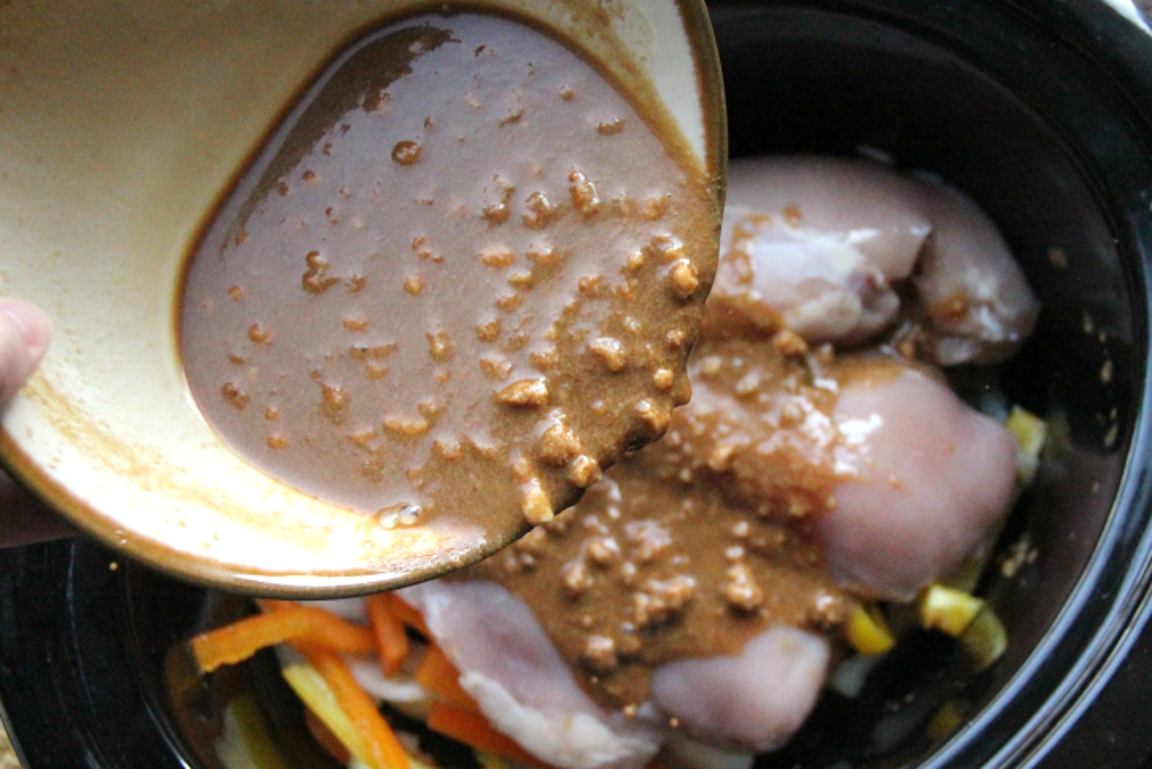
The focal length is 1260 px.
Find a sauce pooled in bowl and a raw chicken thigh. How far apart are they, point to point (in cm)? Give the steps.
Sauce pooled in bowl: at (453, 280), depth ~ 27.8 cm
Raw chicken thigh: at (866, 259), depth ~ 36.9 cm
Difference in the image plane ~ 11.3 cm
Depth difference = 36.9 - 27.8 = 9.1 cm
Distance = sqrt(difference in the image plane**2 + depth difference**2) = sqrt(11.3**2 + 9.1**2) = 14.5 cm
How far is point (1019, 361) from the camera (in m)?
0.39
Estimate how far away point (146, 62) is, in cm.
28.7
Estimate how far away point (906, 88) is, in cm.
36.1
